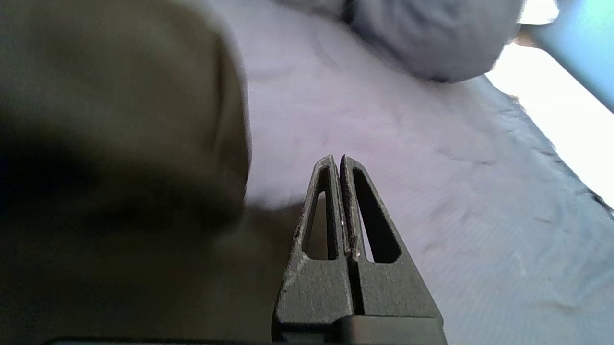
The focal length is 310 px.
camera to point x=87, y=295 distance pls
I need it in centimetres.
I'd estimate 14.1 centimetres.

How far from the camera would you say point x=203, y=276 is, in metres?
Looks like 0.168 metres.

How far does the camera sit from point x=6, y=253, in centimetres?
The camera is 13.6 centimetres from point x=6, y=253.

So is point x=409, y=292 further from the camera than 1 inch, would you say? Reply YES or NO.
YES.

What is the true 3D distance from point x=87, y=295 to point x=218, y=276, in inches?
approx 2.4 inches

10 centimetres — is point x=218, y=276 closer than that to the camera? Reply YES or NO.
NO.

